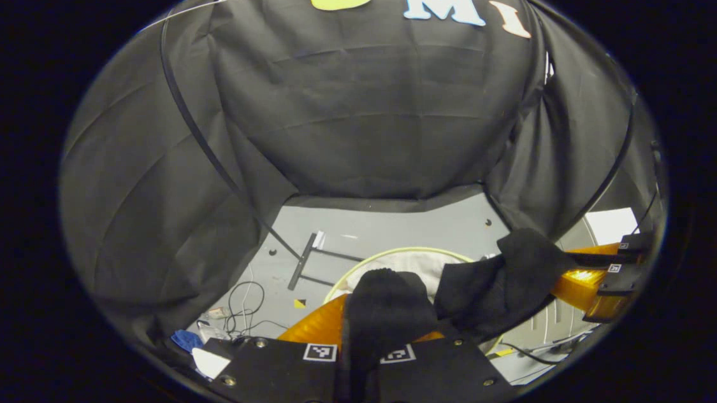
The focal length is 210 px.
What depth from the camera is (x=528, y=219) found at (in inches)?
23.29

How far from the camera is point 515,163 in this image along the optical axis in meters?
0.499

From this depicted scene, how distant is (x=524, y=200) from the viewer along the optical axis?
22.25 inches

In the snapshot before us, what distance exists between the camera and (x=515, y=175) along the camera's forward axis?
0.523 metres
